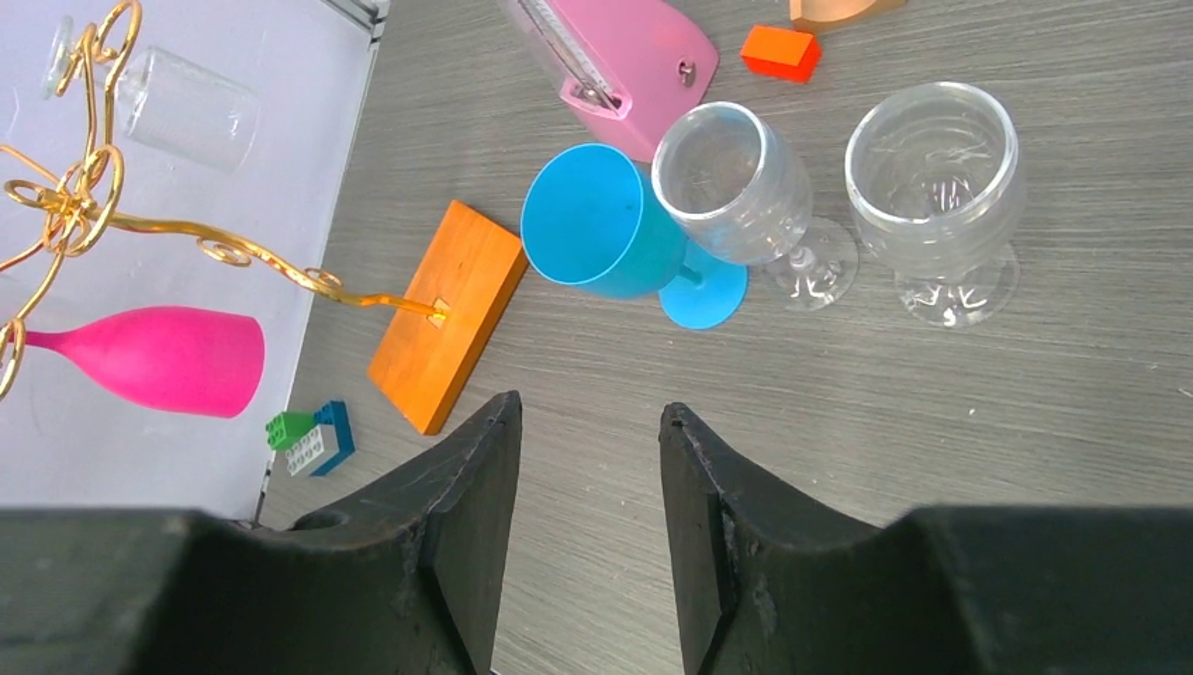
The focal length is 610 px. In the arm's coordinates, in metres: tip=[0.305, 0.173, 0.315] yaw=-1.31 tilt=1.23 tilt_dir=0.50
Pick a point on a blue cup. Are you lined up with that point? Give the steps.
Blue cup: at (581, 249)
Going straight down, the gripper lands at: (855, 469)
Offset right in the image ≈ -0.126 m
Offset up in the image ≈ 0.137 m
Image right, in the arm's axes = (cos(yaw), sin(yaw)) = (cos(-1.31), sin(-1.31)) = (0.258, -0.966)
Image up, in the arm's axes = (-sin(yaw), cos(yaw)) = (0.966, 0.258)
Move = offset right · image right + offset up · image up = -0.126 · (0.258, -0.966) + 0.137 · (0.966, 0.258) = (0.100, 0.157) m
Goal = tip + move = (0.305, 0.173) + (0.100, 0.157) = (0.405, 0.330) m
Length of the move = √(0.100² + 0.157²) = 0.186 m
Lined up (within 0.02 m)? 0.186 ≥ 0.02, so no
